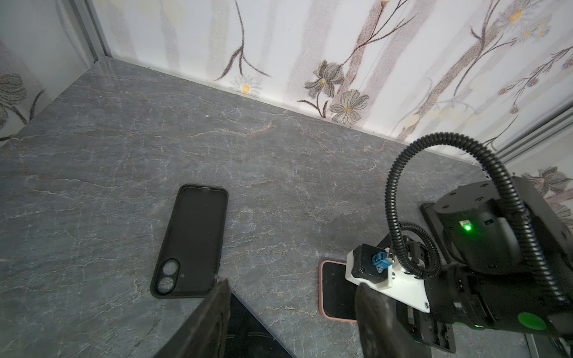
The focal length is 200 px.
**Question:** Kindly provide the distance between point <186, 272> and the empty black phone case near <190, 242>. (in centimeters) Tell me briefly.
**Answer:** Roughly 3.7 centimeters.

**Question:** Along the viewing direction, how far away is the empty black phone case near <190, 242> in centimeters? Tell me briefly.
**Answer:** 28.0 centimeters.

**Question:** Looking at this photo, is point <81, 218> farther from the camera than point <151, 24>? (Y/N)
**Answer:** N

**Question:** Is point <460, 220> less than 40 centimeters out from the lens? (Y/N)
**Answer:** Y

